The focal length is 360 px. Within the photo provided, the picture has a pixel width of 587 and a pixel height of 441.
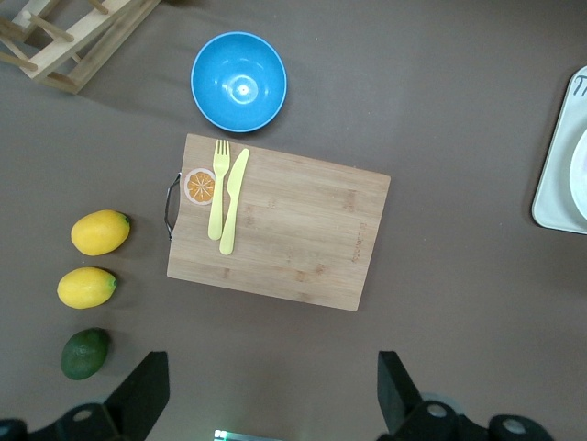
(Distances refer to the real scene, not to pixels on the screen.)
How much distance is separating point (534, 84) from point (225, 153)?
507 mm

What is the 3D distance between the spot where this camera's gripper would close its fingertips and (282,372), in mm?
521

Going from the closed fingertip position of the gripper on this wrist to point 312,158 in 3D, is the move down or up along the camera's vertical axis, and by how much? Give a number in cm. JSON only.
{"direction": "up", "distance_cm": 16.6}

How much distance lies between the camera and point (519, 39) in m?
0.55

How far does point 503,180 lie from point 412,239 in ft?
0.59

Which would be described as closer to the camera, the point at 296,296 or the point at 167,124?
the point at 167,124

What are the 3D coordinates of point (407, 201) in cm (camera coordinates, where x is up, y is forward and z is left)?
(3.8, 59.4, -18.6)

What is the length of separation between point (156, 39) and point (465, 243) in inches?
23.55

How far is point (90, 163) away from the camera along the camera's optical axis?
22.03 inches

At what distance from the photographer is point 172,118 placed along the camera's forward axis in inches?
21.76

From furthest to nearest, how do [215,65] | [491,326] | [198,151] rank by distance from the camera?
1. [491,326]
2. [198,151]
3. [215,65]

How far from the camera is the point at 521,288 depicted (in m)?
0.63

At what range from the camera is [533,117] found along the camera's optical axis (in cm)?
57.7

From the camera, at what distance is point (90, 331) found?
0.59 meters

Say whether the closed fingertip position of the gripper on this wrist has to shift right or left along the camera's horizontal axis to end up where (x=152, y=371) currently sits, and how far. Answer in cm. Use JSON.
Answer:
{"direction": "left", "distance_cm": 4.5}

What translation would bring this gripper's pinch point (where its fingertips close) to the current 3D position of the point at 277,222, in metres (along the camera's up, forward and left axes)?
(0.065, 0.414, 0.020)

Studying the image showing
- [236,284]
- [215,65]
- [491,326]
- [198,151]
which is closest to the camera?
[215,65]

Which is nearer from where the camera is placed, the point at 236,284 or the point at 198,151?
the point at 198,151

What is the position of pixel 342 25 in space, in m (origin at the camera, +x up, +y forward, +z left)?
(0.304, 0.539, -0.070)

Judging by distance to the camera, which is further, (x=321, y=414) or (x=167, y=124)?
(x=321, y=414)

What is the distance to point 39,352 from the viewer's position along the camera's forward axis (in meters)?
0.61

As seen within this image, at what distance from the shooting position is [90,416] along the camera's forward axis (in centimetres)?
10.3

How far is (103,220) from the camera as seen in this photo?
53.2 centimetres

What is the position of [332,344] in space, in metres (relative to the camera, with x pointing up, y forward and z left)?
(-0.216, 0.636, -0.065)

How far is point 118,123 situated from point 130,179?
0.288 ft

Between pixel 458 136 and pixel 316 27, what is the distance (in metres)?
0.28

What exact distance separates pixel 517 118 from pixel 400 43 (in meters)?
0.23
